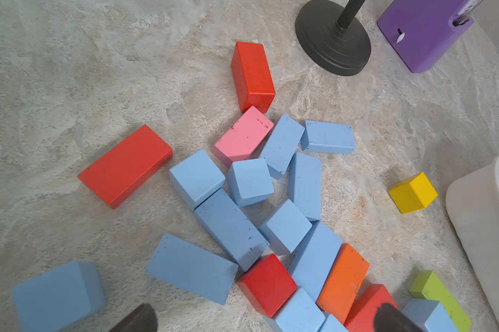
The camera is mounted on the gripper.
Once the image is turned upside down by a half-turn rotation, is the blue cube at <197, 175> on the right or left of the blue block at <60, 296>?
left
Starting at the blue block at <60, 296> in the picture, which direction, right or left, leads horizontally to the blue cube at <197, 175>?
right
